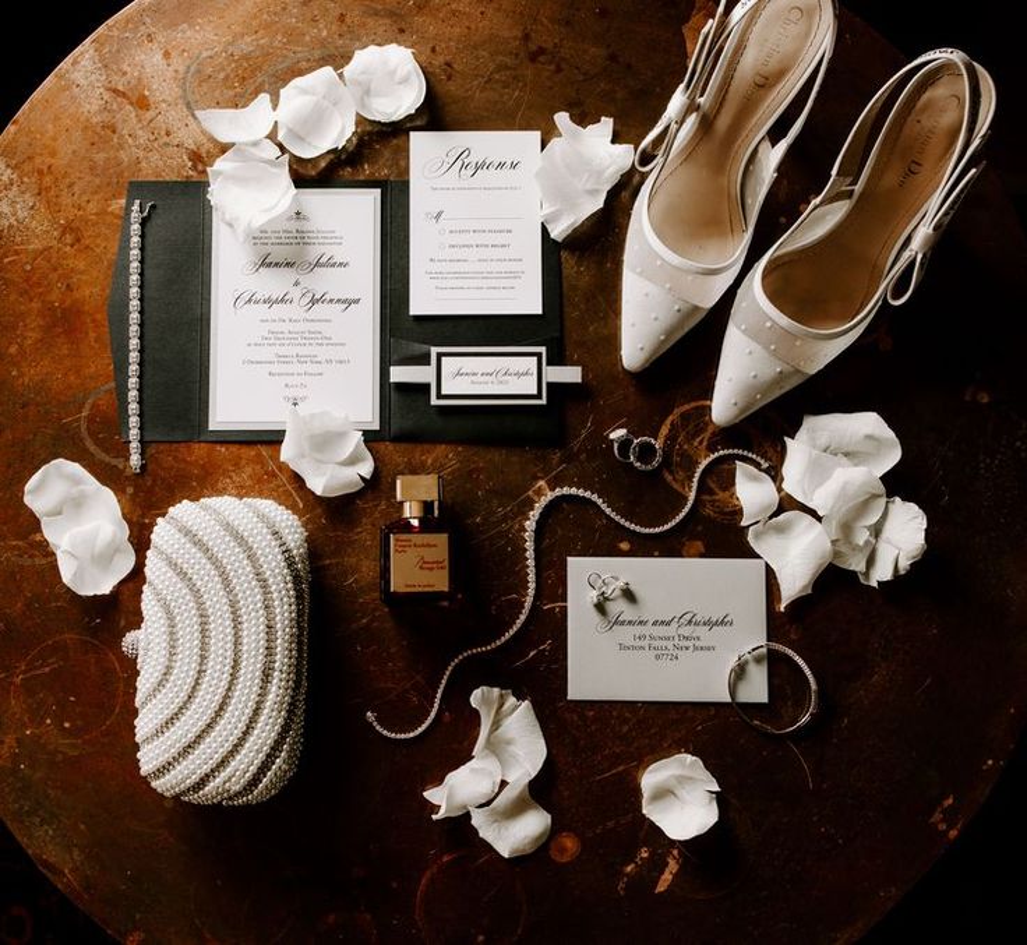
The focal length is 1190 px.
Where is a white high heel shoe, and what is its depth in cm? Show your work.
Location: (857, 231)
Opposite edges: (720, 423), (977, 66)
Apparent size = sqrt((977 - 720)^2 + (423 - 66)^2) = 440 px
Physical size ≈ 30.2 cm
Distance from the camera = focal length * physical size / apparent size = 1190 * 30.2 / 440 = 81.7 cm
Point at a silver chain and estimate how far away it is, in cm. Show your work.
Location: (533, 573)
Opposite edges: (374, 726), (745, 450)
Apparent size = sqrt((745 - 374)^2 + (726 - 450)^2) = 462 px
Physical size ≈ 32.1 cm
Distance from the camera = focal length * physical size / apparent size = 1190 * 32.1 / 462 = 82.7 cm
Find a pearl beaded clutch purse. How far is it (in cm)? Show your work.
Location: (222, 651)
Opposite edges: (211, 801), (233, 500)
Apparent size = sqrt((233 - 211)^2 + (801 - 500)^2) = 302 px
Physical size ≈ 19.5 cm
Distance from the camera = focal length * physical size / apparent size = 1190 * 19.5 / 302 = 76.8 cm
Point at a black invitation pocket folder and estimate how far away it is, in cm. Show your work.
Location: (396, 345)
Opposite edges: (112, 295), (560, 362)
Apparent size = sqrt((560 - 112)^2 + (362 - 295)^2) = 453 px
Physical size ≈ 31.5 cm
Distance from the camera = focal length * physical size / apparent size = 1190 * 31.5 / 453 = 82.7 cm
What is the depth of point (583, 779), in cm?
81.6
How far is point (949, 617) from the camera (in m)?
0.827
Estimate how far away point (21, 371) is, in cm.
82.8
